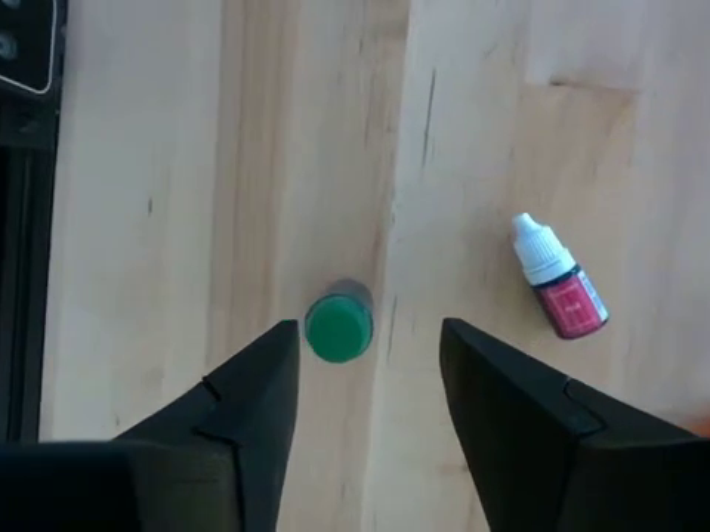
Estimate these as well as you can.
what's the real distance the spot at pixel (266,284) to the small red bottle at (558,278) -> 106 mm
Estimate the distance between the camera and the small red bottle at (558,278). -> 169 mm
How far is the spot at pixel (531,48) from the spot at pixel (241,99)? -> 112 mm
Give the 3D distance separating the spot at pixel (567,309) and the spot at pixel (556,213). -> 38 mm
Find the distance between the spot at pixel (266,284) and the camera. -> 187 mm
Determine the additional camera distance of the spot at pixel (65,367) over the spot at pixel (238,427). -> 130 mm
what's the real distance the spot at pixel (238,427) to the spot at pixel (65,367) -> 168 mm
